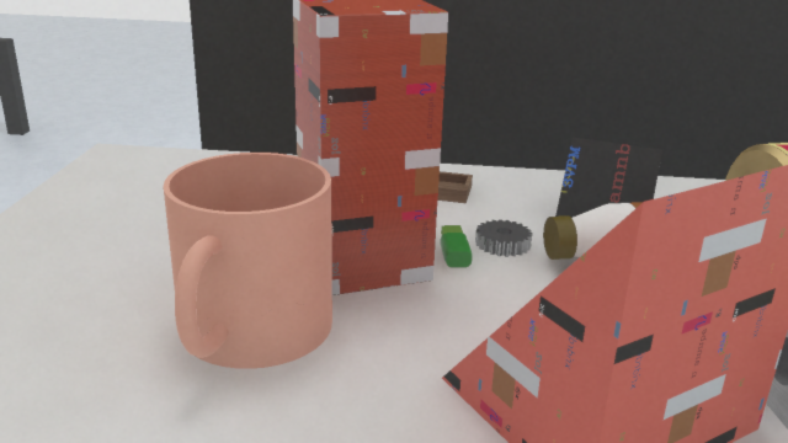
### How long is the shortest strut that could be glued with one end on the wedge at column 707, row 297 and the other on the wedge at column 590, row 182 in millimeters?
roughly 129 mm

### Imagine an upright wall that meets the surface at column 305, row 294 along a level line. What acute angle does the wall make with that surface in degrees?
roughly 0 degrees

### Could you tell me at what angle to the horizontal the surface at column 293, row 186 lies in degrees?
roughly 90 degrees

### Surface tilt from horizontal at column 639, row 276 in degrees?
roughly 90 degrees

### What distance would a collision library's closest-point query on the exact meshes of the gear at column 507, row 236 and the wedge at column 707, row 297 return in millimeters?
roughly 95 mm

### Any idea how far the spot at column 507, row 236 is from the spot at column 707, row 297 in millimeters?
roughly 246 mm

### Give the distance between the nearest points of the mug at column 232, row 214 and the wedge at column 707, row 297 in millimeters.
roughly 74 mm

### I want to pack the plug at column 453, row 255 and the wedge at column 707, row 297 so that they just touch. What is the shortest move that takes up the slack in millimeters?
roughly 95 mm

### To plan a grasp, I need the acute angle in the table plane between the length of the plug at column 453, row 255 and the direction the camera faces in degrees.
roughly 5 degrees

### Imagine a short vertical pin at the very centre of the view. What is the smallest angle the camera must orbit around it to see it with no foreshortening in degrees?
roughly 25 degrees

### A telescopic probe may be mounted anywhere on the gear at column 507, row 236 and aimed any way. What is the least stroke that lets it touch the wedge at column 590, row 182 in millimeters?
roughly 35 mm

